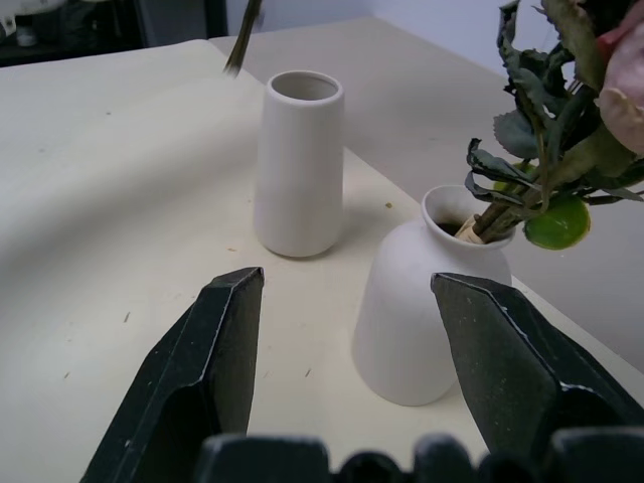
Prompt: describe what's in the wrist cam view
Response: Two black gripper fingers are open over a pale tabletop with two white vases, one of them holding a bunch of flowers and leaves.

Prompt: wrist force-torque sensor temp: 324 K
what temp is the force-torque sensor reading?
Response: 324 K

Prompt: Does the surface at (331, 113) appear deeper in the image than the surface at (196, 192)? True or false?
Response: False.

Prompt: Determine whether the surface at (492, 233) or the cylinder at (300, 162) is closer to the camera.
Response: The surface at (492, 233), it seems.

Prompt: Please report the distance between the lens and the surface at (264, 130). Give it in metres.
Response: It's 0.281m away.

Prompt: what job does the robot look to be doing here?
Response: Arranging fake flowers in vases

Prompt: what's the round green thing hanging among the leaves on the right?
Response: Looks like a small green fruit, maybe a lime

